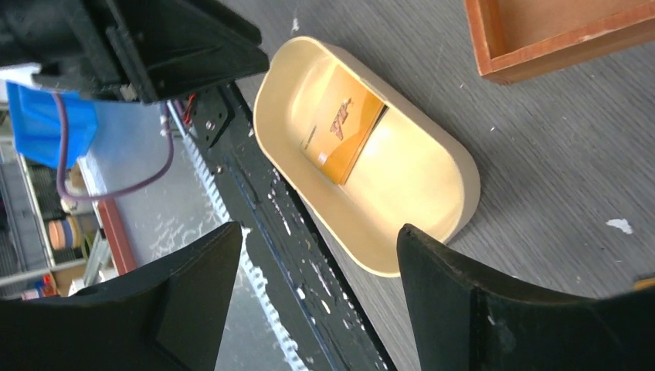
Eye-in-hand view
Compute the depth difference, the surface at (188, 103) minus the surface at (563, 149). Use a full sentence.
The range offset of the surface at (188, 103) beyond the surface at (563, 149) is 24.0 cm.
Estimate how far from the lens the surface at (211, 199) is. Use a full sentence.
The surface at (211, 199) has a depth from the camera of 43.1 cm.
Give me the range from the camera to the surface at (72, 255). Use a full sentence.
In camera coordinates, the surface at (72, 255) has a depth of 305.3 cm.
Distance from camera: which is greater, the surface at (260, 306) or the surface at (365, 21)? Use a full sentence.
Measured from the camera, the farther of the surface at (260, 306) and the surface at (365, 21) is the surface at (260, 306).
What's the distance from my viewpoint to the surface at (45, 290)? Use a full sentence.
The surface at (45, 290) appears at a camera distance of 275.7 cm.
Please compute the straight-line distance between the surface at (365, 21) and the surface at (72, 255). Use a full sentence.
The real-world distance between the surface at (365, 21) and the surface at (72, 255) is approximately 373.0 cm.
